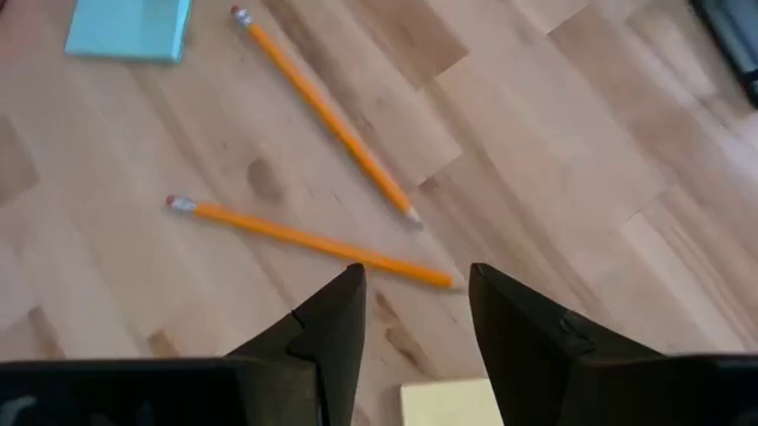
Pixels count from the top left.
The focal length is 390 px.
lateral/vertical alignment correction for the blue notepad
Left by 7 inches, then up by 3 inches
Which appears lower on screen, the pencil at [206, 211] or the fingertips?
The fingertips
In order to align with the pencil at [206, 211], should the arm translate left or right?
Left
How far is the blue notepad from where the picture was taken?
10 inches
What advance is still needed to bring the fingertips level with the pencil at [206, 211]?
5 inches
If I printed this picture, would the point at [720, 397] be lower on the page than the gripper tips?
Yes
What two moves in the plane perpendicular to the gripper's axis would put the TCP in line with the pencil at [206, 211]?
Left by 5 inches, then down by 1 inch
